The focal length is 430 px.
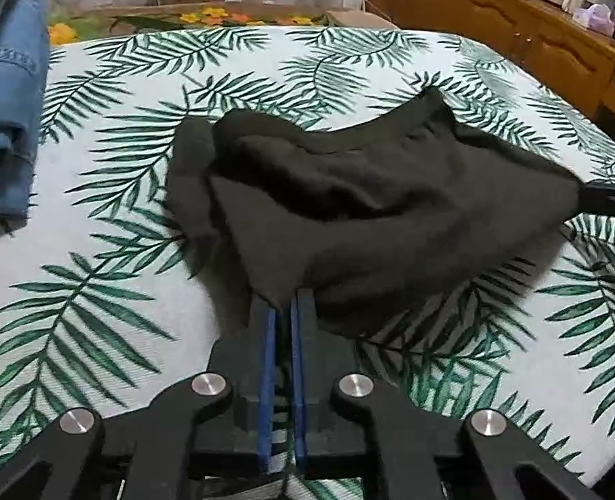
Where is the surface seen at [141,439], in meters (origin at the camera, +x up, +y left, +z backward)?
(-0.033, 0.028, -0.064)

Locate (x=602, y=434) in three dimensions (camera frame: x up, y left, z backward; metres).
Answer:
(-0.089, -0.136, -0.150)

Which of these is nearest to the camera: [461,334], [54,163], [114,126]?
[461,334]

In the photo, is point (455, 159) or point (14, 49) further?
point (455, 159)

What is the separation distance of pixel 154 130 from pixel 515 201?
0.729ft

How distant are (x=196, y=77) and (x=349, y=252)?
0.734 ft

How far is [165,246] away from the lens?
0.192m

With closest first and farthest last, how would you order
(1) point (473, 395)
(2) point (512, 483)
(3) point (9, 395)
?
(2) point (512, 483) < (3) point (9, 395) < (1) point (473, 395)

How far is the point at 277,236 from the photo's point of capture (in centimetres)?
16.6

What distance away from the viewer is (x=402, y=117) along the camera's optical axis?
0.262 m

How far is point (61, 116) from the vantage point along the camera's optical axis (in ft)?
0.824

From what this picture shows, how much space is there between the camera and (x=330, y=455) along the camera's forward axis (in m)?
0.070

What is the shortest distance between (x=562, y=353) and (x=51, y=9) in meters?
2.150

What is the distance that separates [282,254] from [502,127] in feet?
0.900

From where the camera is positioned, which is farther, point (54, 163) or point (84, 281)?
point (54, 163)

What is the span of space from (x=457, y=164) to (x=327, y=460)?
207 millimetres

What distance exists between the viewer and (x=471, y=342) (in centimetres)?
18.2

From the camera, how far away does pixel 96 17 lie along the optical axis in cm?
106.0

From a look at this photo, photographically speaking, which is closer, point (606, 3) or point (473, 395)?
point (473, 395)

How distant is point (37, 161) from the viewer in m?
0.216

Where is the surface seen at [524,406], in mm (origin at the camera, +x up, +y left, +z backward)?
(-70, -94, -160)

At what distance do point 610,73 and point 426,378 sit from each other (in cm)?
138.7

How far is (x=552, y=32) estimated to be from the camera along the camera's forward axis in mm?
1162
